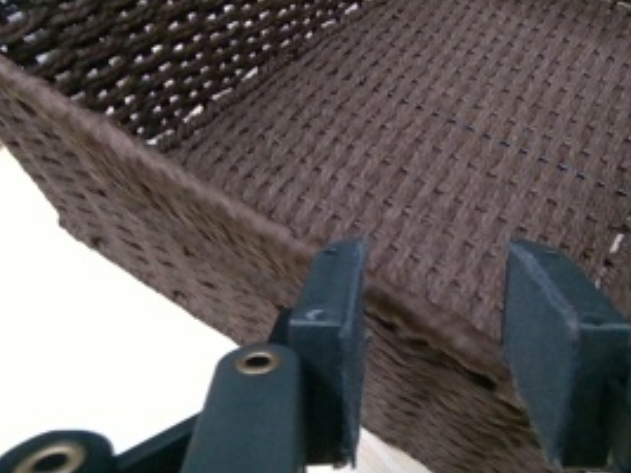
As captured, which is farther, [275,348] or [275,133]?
[275,133]

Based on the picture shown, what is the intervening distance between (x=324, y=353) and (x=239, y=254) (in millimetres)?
86

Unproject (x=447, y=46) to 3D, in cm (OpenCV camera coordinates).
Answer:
(9.3, -13.3, 34.9)

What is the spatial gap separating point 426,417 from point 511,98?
0.747 feet

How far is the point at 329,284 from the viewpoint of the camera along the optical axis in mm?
82

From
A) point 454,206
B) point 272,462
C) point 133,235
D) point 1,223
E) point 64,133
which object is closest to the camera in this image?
point 272,462

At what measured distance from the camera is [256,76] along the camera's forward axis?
1.088ft

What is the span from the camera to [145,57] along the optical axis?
273 mm

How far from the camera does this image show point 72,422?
0.231m

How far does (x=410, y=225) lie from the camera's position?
0.856 feet

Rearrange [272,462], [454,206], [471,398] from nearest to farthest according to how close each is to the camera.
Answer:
[272,462], [471,398], [454,206]

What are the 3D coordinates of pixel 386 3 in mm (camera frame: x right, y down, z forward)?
(54, -176, 385)

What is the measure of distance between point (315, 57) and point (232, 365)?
312 millimetres

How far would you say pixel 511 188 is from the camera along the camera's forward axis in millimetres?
269

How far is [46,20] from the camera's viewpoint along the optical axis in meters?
0.231

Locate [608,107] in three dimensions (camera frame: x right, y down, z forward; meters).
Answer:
(0.183, -0.081, 0.299)

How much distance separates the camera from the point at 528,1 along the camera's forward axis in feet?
1.234

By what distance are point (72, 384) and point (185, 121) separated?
0.493 feet

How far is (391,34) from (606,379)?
0.340m

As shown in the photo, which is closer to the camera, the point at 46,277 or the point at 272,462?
the point at 272,462

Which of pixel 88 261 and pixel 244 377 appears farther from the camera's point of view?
pixel 88 261

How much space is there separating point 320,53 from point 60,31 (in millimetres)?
165

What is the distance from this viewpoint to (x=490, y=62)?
13.20 inches
